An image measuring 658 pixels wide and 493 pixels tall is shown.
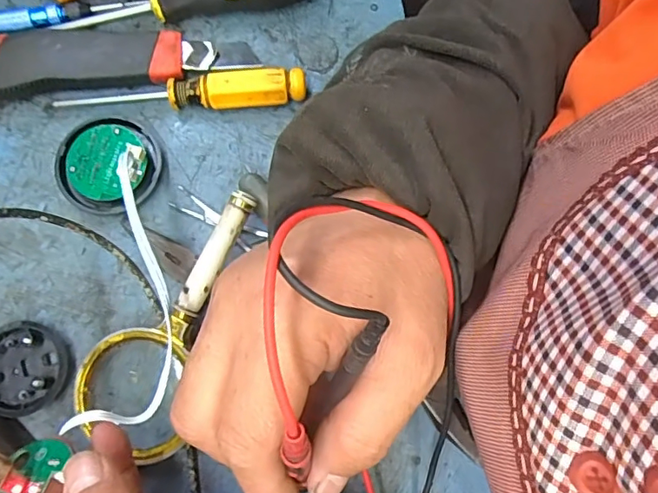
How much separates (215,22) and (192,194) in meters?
0.11

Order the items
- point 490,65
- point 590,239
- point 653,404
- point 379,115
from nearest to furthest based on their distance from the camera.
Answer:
1. point 653,404
2. point 590,239
3. point 379,115
4. point 490,65

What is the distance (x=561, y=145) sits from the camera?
0.731 ft

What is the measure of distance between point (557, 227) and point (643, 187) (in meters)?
0.04

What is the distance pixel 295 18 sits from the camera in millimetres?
336

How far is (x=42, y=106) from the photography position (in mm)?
322

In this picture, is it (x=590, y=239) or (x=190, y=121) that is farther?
(x=190, y=121)

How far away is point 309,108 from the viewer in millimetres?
233

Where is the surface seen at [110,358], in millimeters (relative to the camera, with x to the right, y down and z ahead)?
(-120, 62, 296)

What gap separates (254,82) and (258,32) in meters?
0.05

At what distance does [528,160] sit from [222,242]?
15.6 centimetres

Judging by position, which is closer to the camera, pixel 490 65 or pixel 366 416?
pixel 366 416

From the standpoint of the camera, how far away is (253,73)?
1.009 feet

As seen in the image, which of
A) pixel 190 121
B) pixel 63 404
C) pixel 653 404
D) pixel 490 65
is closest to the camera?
pixel 653 404

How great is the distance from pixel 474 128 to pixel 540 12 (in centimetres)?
8.5

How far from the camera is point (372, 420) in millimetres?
193

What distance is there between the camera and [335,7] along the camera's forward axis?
1.112 feet

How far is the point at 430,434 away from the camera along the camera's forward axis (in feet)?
0.94

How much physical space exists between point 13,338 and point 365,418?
0.21 meters

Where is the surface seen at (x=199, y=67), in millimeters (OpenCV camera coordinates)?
(-77, -107, 321)

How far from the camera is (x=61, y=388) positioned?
293 mm

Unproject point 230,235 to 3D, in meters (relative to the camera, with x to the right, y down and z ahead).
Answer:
(-0.051, -0.006, 0.281)

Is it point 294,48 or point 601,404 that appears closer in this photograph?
point 601,404
